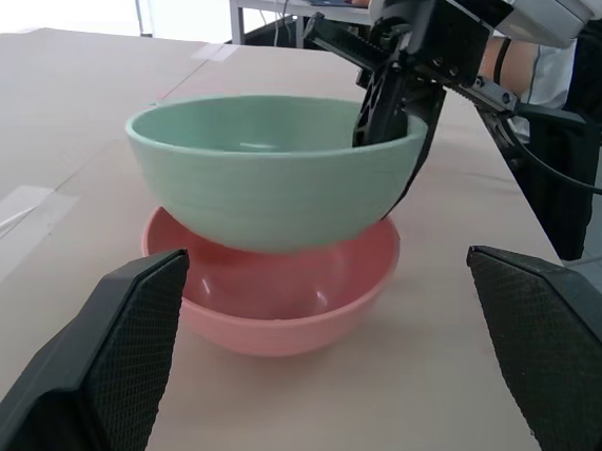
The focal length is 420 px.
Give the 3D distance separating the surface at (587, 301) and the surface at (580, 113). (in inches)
About 39.7 inches
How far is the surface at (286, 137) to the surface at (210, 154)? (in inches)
About 5.1 inches
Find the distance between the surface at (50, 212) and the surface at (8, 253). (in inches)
About 2.0 inches
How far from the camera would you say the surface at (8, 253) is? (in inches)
About 11.2 inches
